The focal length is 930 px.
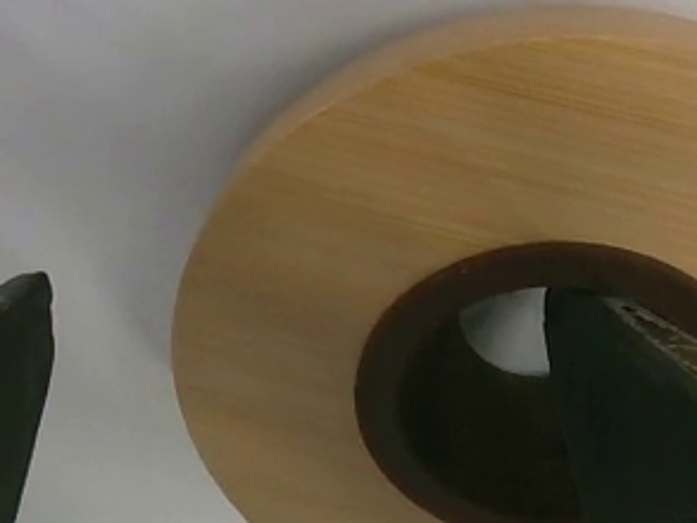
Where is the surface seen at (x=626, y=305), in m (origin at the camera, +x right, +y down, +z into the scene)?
(0.038, 0.006, 0.129)

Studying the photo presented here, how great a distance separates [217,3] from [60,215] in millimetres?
53

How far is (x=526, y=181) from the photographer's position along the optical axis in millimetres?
125

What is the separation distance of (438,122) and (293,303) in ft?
0.121

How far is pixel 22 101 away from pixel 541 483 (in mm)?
109

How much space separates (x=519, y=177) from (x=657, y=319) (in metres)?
0.025

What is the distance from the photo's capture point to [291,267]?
137 mm

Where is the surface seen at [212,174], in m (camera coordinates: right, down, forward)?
(-0.024, -0.015, 0.160)

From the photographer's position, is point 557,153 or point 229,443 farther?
point 229,443

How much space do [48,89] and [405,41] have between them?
6.3 centimetres

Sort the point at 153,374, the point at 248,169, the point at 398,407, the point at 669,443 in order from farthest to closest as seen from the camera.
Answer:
the point at 153,374 → the point at 398,407 → the point at 248,169 → the point at 669,443

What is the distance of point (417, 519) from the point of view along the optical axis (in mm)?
164

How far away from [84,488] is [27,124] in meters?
0.092

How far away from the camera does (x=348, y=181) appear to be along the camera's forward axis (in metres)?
0.128

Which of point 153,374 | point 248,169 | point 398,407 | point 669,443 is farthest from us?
point 153,374

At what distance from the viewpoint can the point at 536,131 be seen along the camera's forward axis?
0.396 ft

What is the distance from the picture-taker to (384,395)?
0.147 metres

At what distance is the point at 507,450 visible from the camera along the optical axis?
0.161m

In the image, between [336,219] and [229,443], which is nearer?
[336,219]

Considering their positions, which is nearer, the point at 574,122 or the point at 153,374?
the point at 574,122

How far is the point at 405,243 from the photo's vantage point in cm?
13.2

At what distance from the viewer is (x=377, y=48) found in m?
0.137

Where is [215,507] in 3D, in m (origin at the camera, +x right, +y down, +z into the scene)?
(-0.030, 0.054, 0.210)
